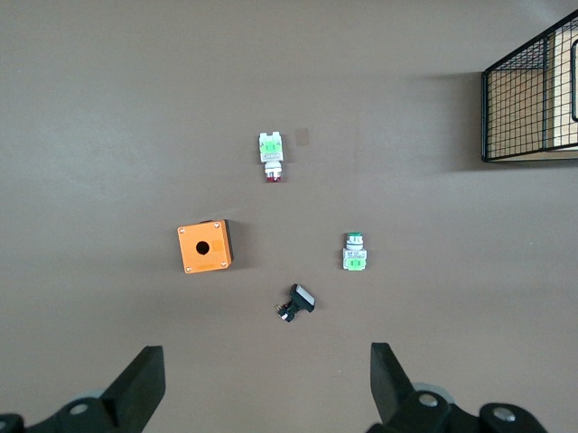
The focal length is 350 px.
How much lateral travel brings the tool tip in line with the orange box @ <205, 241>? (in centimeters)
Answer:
12.9 left
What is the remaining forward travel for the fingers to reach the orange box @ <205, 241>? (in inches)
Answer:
15.7
